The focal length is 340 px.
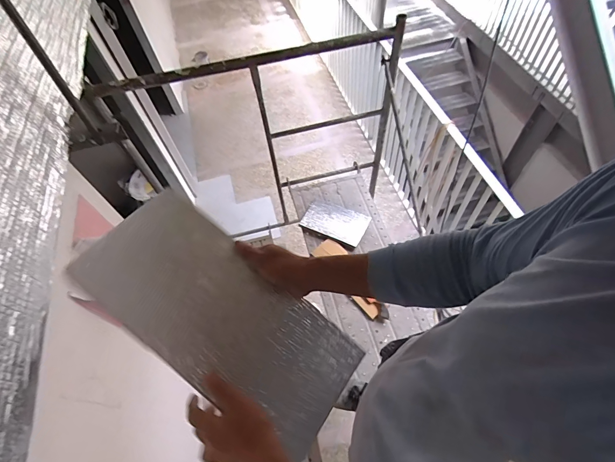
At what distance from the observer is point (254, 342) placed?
50.6 centimetres

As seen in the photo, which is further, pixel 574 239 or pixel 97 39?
pixel 97 39

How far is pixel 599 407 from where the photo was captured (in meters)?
0.168

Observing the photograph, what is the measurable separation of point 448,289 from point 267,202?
247.2 cm

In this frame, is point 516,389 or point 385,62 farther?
point 385,62

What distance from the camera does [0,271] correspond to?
22.5cm

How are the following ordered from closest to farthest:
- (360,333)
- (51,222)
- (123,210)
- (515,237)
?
(51,222) → (515,237) → (360,333) → (123,210)

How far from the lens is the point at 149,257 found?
51.7 centimetres

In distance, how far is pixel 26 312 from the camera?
0.764 ft

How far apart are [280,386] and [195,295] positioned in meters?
0.189

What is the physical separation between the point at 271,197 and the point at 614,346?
9.144ft

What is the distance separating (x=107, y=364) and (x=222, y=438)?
0.846 meters

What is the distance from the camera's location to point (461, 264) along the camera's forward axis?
1.382ft

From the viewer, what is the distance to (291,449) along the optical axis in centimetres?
46.8

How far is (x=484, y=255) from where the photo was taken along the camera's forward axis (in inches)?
14.65

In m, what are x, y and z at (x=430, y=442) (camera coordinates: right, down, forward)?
(0.094, 0.162, 0.251)

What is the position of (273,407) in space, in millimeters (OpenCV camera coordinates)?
(-50, 260, 487)

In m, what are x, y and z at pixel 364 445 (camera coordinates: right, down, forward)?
(0.055, 0.207, 0.319)

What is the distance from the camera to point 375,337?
53.46 inches

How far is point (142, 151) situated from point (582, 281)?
2585 millimetres

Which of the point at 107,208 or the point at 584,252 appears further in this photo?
the point at 107,208

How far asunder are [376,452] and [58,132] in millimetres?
432

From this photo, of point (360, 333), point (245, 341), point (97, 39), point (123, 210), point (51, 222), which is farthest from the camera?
point (123, 210)
